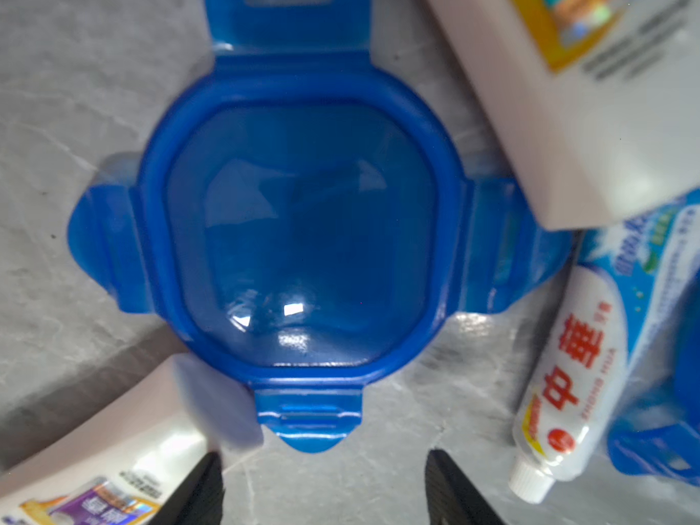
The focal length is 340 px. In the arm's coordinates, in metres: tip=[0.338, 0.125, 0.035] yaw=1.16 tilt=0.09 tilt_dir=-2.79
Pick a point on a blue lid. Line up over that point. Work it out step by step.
Blue lid: at (301, 228)
Going straight down, the gripper lands at: (331, 414)
Gap right in the picture ≈ -0.009 m
Gap up in the picture ≈ 0.058 m
Picture right, in the arm's axes = (cos(yaw), sin(yaw)) = (cos(1.16), sin(1.16)) = (0.399, 0.917)
Picture up, in the arm's axes = (-sin(yaw), cos(yaw)) = (-0.917, 0.399)
Move = gap right × picture right + gap up × picture up = -0.009 × (0.399, 0.917) + 0.058 × (-0.917, 0.399) = (-0.057, 0.015) m
New position = tip + move = (0.338, 0.125) + (-0.057, 0.015) = (0.281, 0.140) m
Length of the move = √((-0.057)² + 0.015²) = 0.059 m
Lined up before moving (within 0.02 m)? 0.059 ≥ 0.02, so no
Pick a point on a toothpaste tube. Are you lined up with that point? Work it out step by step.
Toothpaste tube: at (578, 367)
Going straight down, the gripper lands at: (331, 414)
Gap right in the picture ≈ 0.064 m
Gap up in the picture ≈ 0.028 m
Picture right, in the arm's axes = (cos(yaw), sin(yaw)) = (cos(1.16), sin(1.16)) = (0.399, 0.917)
Picture up, in the arm's axes = (-sin(yaw), cos(yaw)) = (-0.917, 0.399)
Move = gap right × picture right + gap up × picture up = 0.064 × (0.399, 0.917) + 0.028 × (-0.917, 0.399) = (0.000, 0.070) m
New position = tip + move = (0.338, 0.125) + (0.000, 0.070) = (0.338, 0.195) m
Length of the move = √(0.000² + 0.070²) = 0.070 m
Lined up (within 0.02 m)? 0.070 ≥ 0.02, so no
